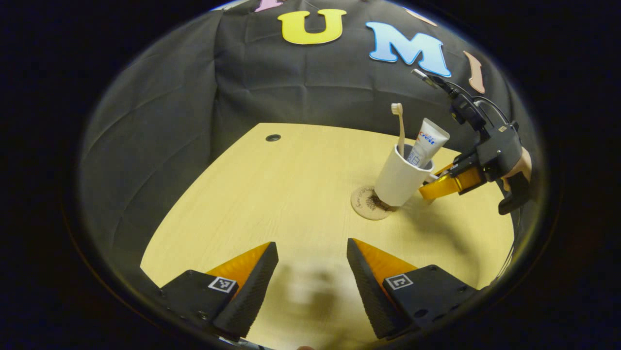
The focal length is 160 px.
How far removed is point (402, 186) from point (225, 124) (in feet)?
3.572

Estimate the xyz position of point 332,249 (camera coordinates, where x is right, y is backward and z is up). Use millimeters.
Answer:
(38, -238, -144)

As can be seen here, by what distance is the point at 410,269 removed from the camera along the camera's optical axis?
0.073 m

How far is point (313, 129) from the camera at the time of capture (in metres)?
0.645

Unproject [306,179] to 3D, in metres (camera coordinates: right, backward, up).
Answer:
(-0.010, -0.384, -0.009)

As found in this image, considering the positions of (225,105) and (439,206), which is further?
(225,105)

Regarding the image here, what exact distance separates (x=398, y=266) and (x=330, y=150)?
445mm

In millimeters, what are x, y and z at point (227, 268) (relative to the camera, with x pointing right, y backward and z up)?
(-63, -84, -79)

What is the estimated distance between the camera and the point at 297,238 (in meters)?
0.256

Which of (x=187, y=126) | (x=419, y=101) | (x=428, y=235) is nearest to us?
(x=428, y=235)

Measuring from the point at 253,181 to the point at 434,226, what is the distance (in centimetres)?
46.9

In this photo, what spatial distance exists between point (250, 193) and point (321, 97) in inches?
24.85

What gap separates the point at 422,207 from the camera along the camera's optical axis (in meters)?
0.299

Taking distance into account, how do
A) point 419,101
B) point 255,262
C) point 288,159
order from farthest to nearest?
1. point 419,101
2. point 288,159
3. point 255,262

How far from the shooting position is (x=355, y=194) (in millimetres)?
335

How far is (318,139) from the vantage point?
56.2 cm

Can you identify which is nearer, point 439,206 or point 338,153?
point 439,206

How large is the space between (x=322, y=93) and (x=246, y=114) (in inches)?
19.17

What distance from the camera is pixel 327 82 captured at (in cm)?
63.0

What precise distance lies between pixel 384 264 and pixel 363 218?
0.680ft

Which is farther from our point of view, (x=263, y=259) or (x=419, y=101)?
(x=419, y=101)

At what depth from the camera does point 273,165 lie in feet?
1.421

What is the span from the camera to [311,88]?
2.186ft
